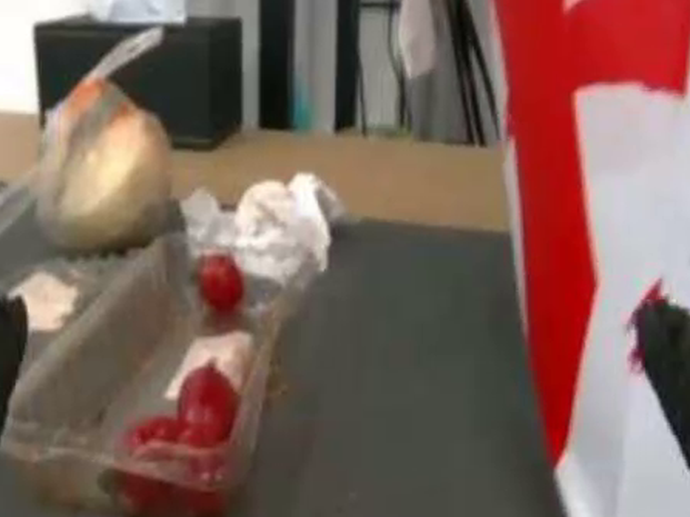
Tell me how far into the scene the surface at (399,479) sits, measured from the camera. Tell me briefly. The surface at (399,479) sits 32.3 cm from the camera.
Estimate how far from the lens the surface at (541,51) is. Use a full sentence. The z-distance from the camera to the surface at (541,51) is 27.6 cm.
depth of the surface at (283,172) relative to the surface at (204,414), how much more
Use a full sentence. Seen from the camera, the surface at (283,172) lies further off than the surface at (204,414) by about 44.0 cm.
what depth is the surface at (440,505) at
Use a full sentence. By my estimate, the surface at (440,505) is 30.9 cm from the camera.
